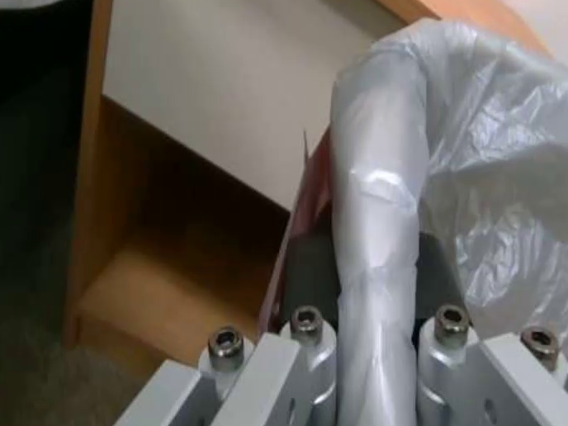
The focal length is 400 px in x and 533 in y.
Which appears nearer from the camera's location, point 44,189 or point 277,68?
point 277,68

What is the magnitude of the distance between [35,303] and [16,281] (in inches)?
1.36

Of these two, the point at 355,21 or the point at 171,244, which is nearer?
the point at 355,21

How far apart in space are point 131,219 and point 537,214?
49.2 cm

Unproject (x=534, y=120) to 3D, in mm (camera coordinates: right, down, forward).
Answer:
(79, -22, 120)

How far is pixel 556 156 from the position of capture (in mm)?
124

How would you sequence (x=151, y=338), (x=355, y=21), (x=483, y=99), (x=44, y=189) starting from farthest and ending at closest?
(x=44, y=189) > (x=151, y=338) > (x=355, y=21) > (x=483, y=99)

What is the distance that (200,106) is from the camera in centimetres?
32.5

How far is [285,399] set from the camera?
0.078 meters

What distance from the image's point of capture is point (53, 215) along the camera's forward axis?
598 millimetres

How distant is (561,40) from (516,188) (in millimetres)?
546

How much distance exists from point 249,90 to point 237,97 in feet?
0.036

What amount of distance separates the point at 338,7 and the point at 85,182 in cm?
26.6

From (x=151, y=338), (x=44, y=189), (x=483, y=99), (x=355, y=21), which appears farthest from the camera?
(x=44, y=189)

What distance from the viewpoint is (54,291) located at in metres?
0.542

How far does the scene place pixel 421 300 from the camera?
10.1cm

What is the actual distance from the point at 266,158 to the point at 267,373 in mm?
258

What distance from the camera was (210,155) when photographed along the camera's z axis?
0.342 meters

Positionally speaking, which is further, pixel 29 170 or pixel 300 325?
pixel 29 170

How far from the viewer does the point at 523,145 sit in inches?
4.91

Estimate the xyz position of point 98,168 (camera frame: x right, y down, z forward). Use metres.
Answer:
(-0.172, -0.031, 0.393)

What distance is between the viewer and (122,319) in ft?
1.592

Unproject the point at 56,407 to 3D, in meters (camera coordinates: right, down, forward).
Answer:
(-0.255, 0.164, 0.472)
